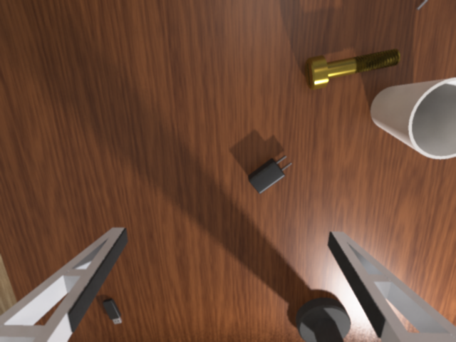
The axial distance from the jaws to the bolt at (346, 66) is 26 cm.
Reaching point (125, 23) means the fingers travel 13 cm left, 11 cm up and 29 cm forward.
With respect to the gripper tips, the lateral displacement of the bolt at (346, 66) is 14 cm right.
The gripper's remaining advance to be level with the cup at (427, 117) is 26 cm.
